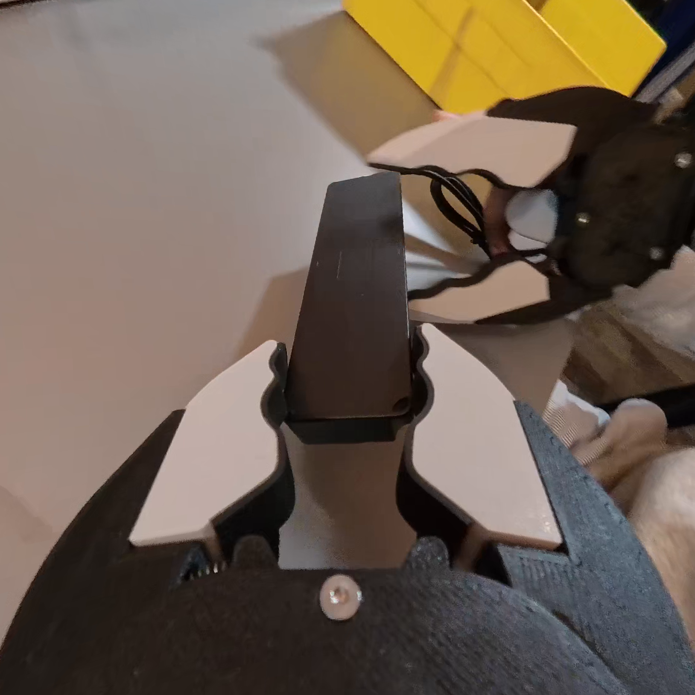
<question>How far from the long black USB hub located at <357, 281> is the yellow box located at <491, 29>? Roughly is fine.</question>
<answer>12 inches.</answer>
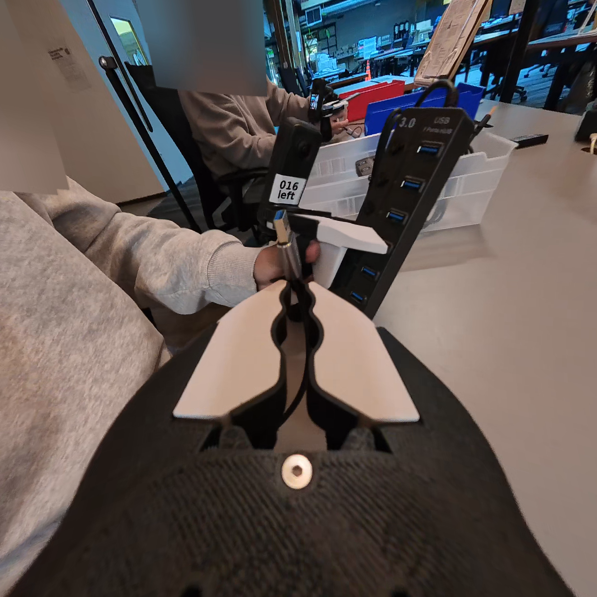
<question>How far from the grey table located at <484, 323> is the hub located at <410, 200>? Roughly is fine.</question>
<answer>6 inches.</answer>
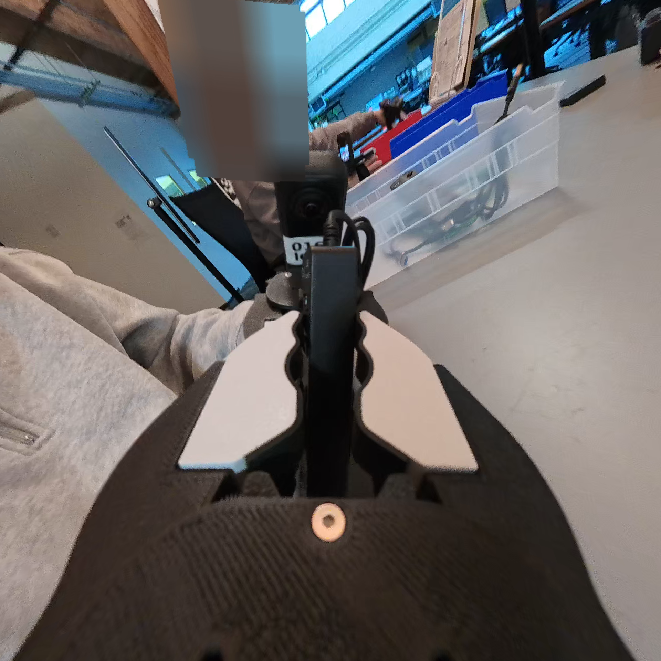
<question>How far from the grey table located at <536, 357> is pixel <515, 275>? Roughly is fine.</question>
<answer>4 inches.</answer>
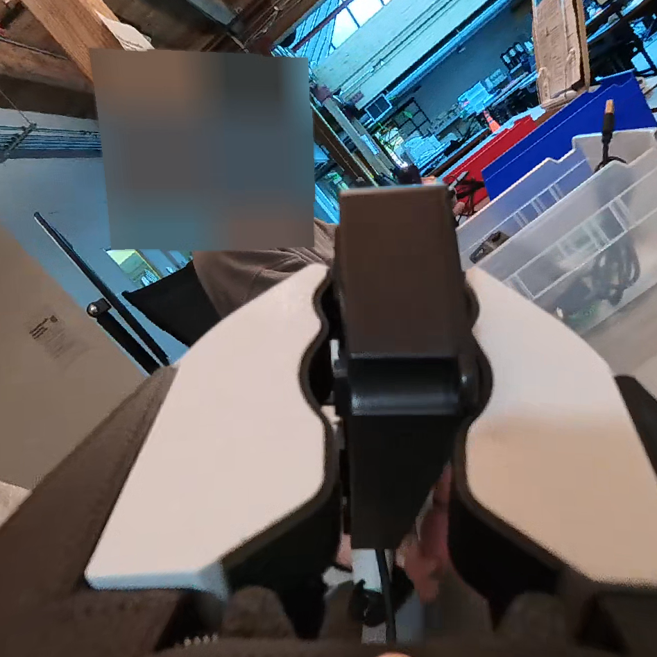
<question>How far from the dark hub located at <396, 259> is pixel <461, 523>? Roughly is fine.</question>
<answer>2 inches.</answer>
